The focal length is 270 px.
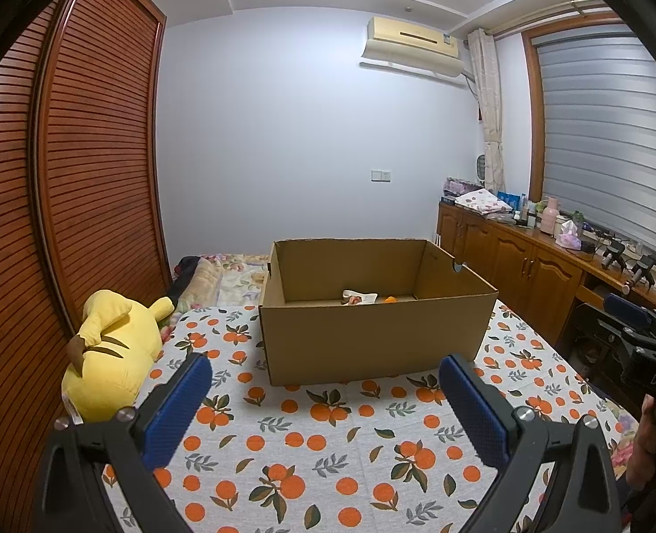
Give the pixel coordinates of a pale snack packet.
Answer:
(359, 298)

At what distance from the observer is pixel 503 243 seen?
60.23 inches

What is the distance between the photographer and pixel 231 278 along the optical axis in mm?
1241

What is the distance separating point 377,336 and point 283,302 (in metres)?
0.237

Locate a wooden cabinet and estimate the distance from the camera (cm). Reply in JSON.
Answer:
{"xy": [533, 266], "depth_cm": 126.9}

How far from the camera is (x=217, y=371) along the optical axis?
1.128 feet

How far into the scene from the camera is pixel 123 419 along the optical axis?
55 millimetres

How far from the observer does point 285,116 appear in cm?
188.5

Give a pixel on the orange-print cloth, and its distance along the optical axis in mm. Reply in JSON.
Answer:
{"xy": [293, 461], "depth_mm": 224}

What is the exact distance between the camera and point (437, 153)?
2.158 metres

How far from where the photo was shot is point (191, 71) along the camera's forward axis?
158.7 cm

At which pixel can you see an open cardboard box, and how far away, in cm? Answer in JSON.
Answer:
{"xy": [372, 336], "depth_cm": 30.8}

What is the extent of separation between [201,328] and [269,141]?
1.871 metres

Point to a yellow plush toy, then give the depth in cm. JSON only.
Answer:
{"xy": [112, 351], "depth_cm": 41.7}

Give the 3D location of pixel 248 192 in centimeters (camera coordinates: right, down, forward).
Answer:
(-63.7, -59.7, 206.8)

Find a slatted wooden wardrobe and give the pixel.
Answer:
(63, 182)

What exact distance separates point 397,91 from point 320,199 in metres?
1.173

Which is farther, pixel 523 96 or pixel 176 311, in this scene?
pixel 523 96

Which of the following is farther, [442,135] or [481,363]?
[442,135]

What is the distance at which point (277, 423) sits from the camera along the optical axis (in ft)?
0.886

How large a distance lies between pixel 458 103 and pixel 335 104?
3.853 feet

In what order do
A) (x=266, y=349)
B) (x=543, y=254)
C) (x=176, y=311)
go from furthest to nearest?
(x=543, y=254), (x=176, y=311), (x=266, y=349)

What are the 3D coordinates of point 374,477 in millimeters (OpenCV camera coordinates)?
(46, 207, 206)
